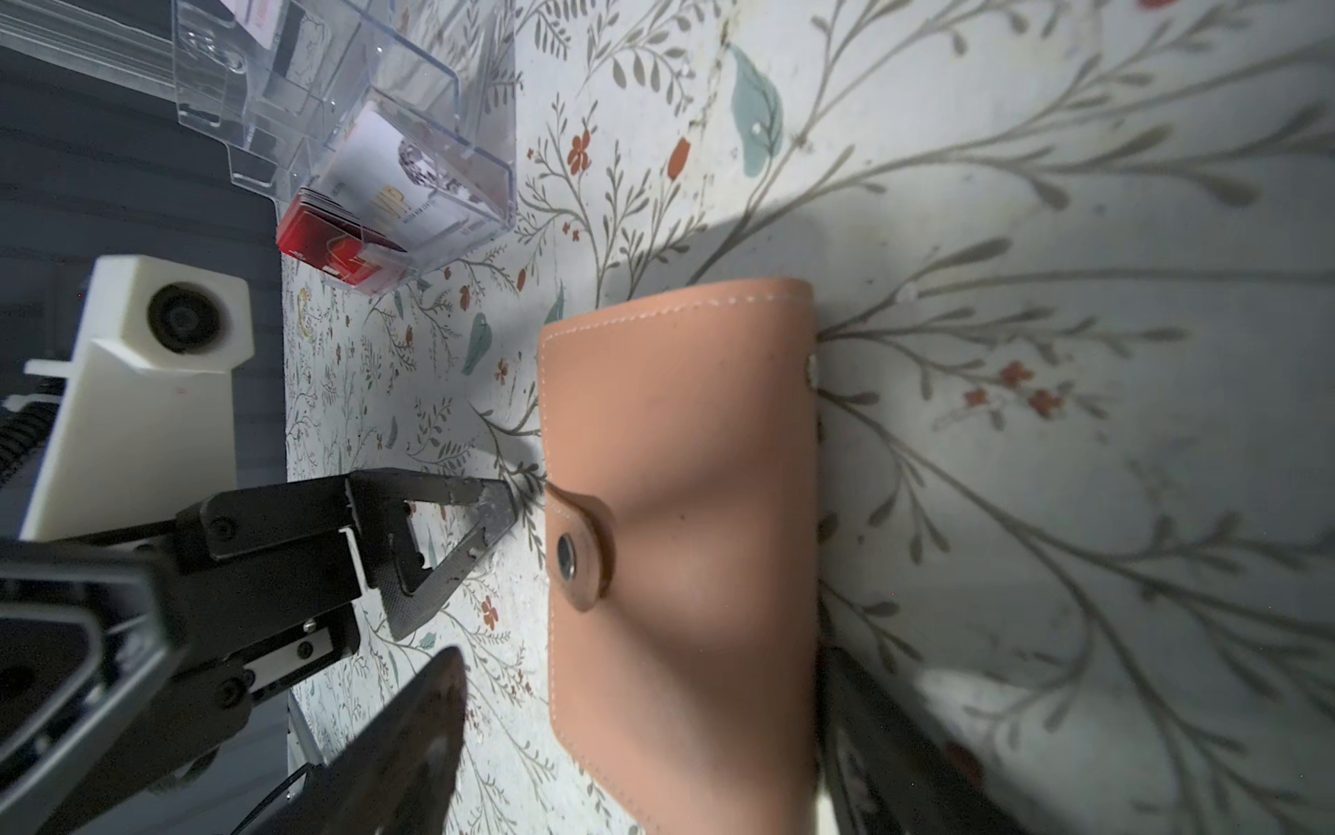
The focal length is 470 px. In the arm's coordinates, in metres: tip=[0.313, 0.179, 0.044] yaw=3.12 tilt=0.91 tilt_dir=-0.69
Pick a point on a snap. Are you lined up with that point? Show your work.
Snap: at (567, 557)
Spot straight below the gripper: (644, 671)
Gap right in the image: about -0.019 m
Gap up in the image: about 0.019 m
Image right, in the arm's axes = (cos(yaw), sin(yaw)) = (cos(3.12), sin(3.12)) = (-1.000, 0.022)
Image up, in the arm's axes = (-sin(yaw), cos(yaw)) = (-0.022, -1.000)
Move = gap right * image right + gap up * image up = -0.019 * (-1.000, 0.022) + 0.019 * (-0.022, -1.000) = (0.019, -0.019) m
Target = tip + move = (0.313, 0.179) + (0.019, -0.019) = (0.332, 0.160) m
Distance to move = sqrt(0.019^2 + (-0.019)^2) = 0.027 m
Lined up (within 0.02 m)? 0.027 >= 0.02, so no
